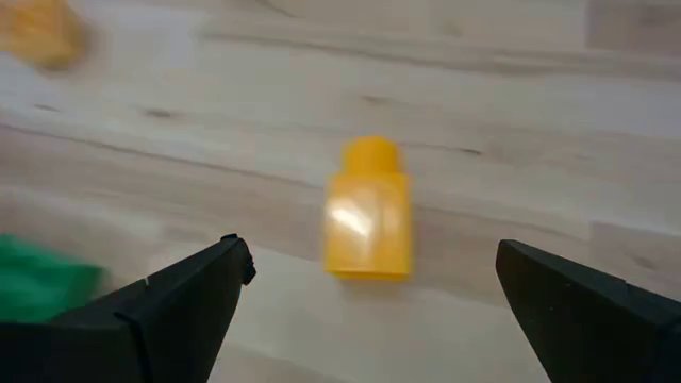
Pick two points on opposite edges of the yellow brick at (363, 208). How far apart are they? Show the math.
Physical span ≈ 3.2 cm
Edge pixels: (325, 208), (410, 208)
Span in the image = 410 − 325 = 85 px
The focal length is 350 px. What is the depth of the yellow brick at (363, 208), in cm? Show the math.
Distance from the camera = focal length × physical span / span in the image = 350 × 3.2 / 85 = 13.2 cm
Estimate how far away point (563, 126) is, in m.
0.161
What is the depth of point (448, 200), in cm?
15.9
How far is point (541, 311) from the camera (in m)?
0.086
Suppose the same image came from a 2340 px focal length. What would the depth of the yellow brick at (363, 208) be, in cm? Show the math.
Distance from the camera = focal length × physical span / span in the image = 2340 × 3.2 / 85 = 88.1 cm
